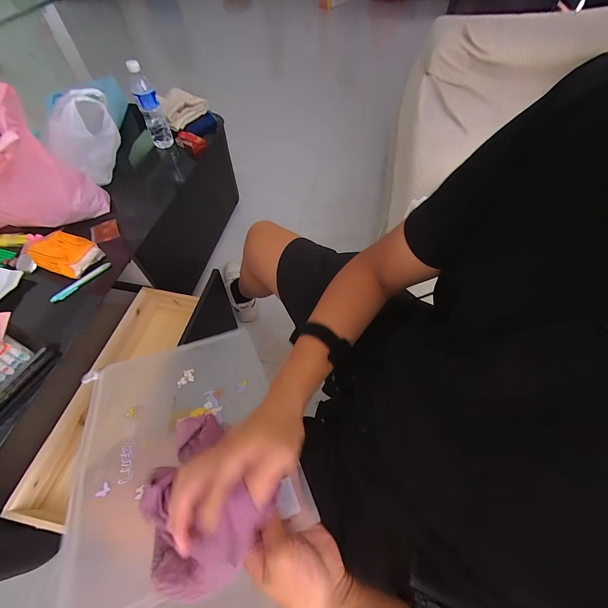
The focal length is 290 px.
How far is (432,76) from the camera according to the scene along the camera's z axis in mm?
979

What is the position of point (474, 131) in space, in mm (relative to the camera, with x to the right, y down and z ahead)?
(509, -518, 877)

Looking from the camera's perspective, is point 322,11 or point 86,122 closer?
point 86,122

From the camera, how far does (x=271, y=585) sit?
257 mm

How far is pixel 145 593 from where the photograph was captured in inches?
10.76

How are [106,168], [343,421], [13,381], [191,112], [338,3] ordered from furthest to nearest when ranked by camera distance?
[338,3]
[191,112]
[106,168]
[13,381]
[343,421]

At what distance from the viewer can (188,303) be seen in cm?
83.0

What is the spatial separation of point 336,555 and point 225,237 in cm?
112.3

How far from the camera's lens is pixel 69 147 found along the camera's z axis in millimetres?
714

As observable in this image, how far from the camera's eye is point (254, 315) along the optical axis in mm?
1002

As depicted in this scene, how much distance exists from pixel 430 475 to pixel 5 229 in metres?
1.019

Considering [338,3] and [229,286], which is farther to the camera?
[338,3]

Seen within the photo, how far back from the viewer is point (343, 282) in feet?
1.316

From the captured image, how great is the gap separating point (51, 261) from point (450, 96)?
1.227 m

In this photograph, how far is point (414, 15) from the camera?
5.940 feet

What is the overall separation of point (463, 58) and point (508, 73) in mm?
147

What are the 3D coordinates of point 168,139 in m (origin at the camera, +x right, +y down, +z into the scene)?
(-0.415, -0.503, 0.898)

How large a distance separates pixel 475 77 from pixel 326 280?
0.920 metres

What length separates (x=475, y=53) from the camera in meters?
0.931

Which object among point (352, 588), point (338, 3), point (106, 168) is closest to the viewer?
point (352, 588)

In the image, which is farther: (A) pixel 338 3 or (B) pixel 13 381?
(A) pixel 338 3

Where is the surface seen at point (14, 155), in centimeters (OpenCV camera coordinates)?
(-52.2, -26.8, 52.9)

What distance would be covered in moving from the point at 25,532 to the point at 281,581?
577 millimetres
